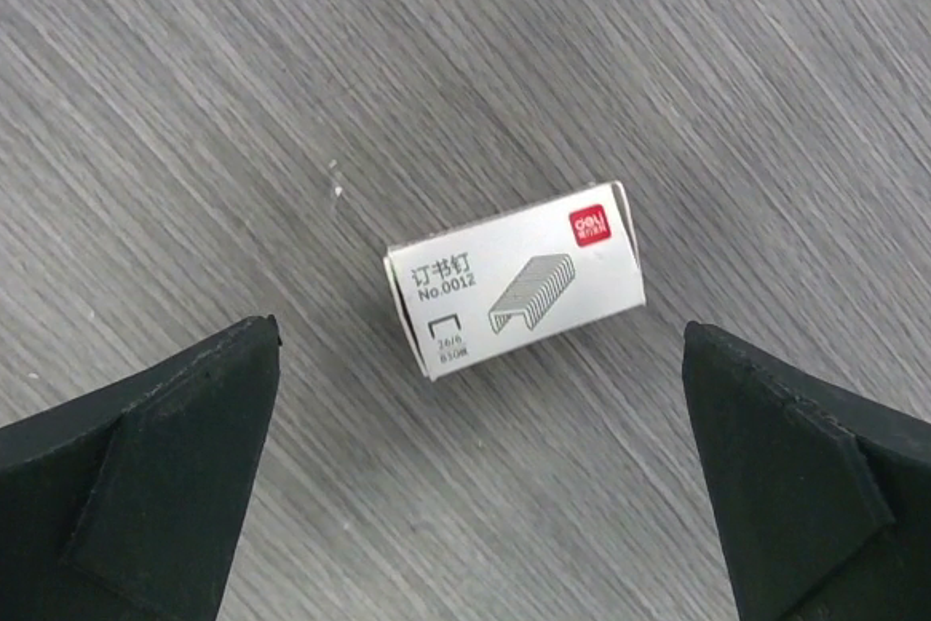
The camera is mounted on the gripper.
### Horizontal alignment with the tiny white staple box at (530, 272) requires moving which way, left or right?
right

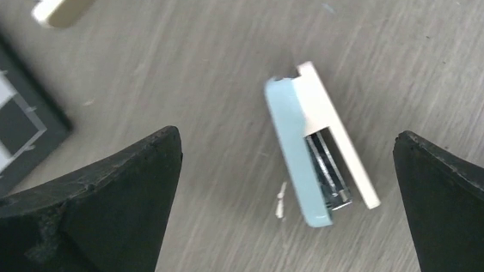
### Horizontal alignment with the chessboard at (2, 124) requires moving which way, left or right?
left

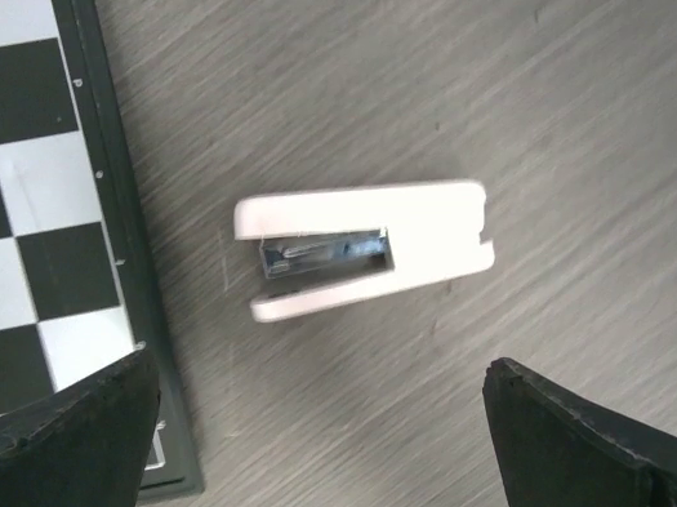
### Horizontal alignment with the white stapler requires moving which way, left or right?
right

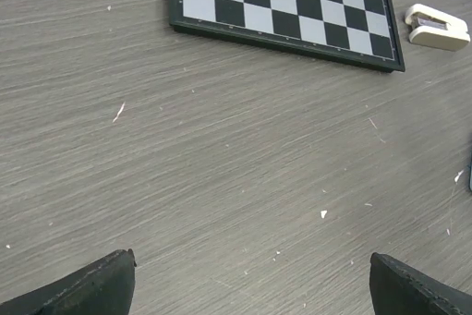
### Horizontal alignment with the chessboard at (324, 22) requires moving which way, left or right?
right

